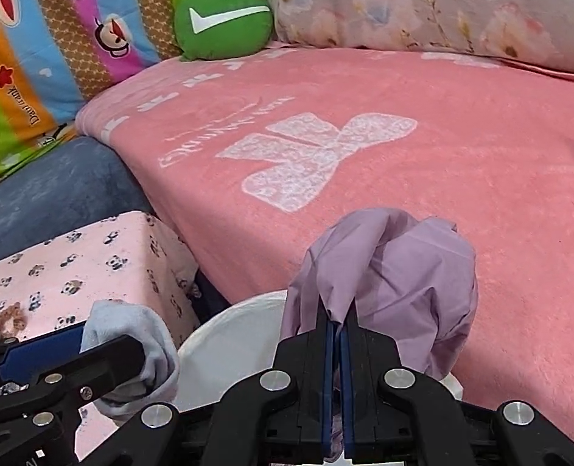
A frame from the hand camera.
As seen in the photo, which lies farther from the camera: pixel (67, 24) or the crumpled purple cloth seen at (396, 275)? pixel (67, 24)
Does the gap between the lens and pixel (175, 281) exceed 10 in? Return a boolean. True
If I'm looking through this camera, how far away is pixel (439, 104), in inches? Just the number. 21.8
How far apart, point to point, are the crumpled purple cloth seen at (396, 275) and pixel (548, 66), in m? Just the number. 0.770
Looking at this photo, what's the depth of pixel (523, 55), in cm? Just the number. 62.6
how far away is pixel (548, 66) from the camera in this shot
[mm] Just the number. 594
